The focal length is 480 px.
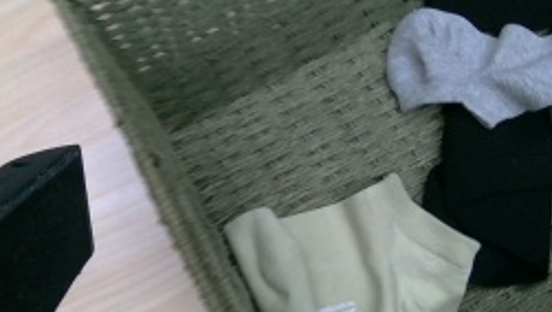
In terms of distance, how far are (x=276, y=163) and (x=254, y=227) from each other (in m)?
0.046

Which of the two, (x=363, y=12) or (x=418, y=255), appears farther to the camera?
(x=363, y=12)

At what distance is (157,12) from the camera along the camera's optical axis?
25.1 cm

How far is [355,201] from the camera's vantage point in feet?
0.917

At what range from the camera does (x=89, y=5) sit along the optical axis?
0.221m

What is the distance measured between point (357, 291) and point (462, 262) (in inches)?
2.45

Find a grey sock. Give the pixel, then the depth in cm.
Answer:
(495, 69), 28.6 cm

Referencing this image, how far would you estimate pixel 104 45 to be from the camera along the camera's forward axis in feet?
0.747

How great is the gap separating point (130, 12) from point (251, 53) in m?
0.095

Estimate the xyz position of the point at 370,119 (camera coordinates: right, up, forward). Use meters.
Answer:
(0.061, 0.023, 0.305)

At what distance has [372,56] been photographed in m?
0.315

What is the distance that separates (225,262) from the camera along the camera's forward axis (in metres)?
0.244

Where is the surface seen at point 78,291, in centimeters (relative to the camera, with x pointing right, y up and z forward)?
(-12.1, -8.3, 29.3)

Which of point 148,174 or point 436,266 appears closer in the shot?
point 148,174

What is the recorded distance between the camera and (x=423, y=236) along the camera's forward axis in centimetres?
27.3

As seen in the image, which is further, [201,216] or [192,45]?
[192,45]

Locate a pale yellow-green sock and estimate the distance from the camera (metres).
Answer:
(352,269), 0.279 metres

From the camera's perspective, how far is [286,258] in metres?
0.266

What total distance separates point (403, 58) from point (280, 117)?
8.6 centimetres
